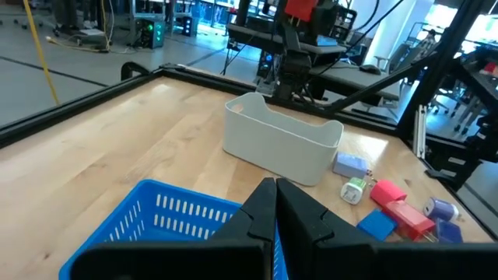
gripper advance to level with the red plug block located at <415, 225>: 190 millimeters.
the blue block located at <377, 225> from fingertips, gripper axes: Right 165 millimeters, down 171 millimeters, forward 192 millimeters.
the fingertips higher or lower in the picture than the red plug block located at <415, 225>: Higher.
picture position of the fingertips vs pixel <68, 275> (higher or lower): Higher.
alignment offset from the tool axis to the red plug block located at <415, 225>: Right 218 millimeters, down 171 millimeters.
